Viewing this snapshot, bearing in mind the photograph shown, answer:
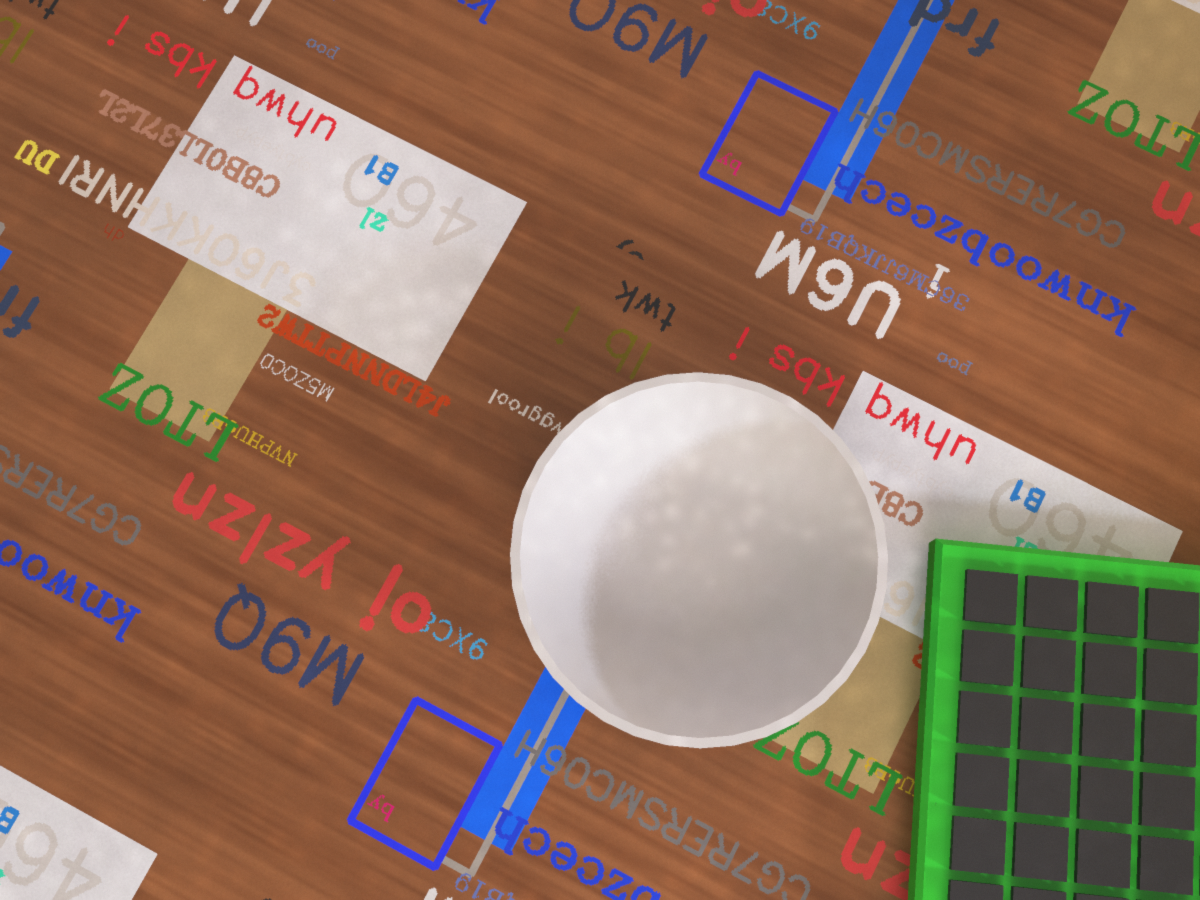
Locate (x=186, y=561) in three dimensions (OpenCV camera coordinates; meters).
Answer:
(-0.135, 0.036, 0.487)

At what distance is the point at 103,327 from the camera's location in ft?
1.649

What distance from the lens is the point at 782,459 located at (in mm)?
480

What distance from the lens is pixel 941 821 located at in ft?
1.500

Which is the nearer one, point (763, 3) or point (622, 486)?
point (622, 486)

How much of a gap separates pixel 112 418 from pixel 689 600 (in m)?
0.201

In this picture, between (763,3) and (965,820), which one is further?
(763,3)

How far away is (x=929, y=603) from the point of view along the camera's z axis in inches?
18.74

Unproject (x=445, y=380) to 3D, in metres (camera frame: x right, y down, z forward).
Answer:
(-0.052, -0.023, 0.499)

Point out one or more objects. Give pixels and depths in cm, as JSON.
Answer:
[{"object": "bowl", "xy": [699, 560], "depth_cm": 48.3}]

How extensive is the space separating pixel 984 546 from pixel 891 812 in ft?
0.293

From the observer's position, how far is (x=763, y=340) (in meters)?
0.502

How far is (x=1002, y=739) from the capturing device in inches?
18.08

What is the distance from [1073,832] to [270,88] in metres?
0.362

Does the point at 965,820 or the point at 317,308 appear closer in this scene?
the point at 965,820

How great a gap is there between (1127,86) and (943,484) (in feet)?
0.519

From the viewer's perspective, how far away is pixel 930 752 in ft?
1.514

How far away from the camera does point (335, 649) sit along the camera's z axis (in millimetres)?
481
